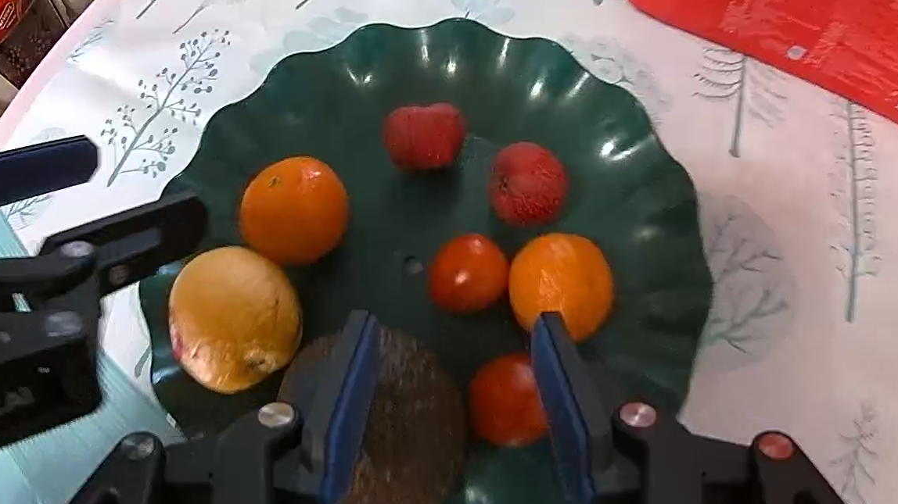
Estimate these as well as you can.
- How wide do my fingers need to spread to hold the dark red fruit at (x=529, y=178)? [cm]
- 3.1 cm
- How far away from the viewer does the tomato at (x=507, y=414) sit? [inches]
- 5.9 in
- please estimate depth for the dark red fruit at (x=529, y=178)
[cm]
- 18.2 cm
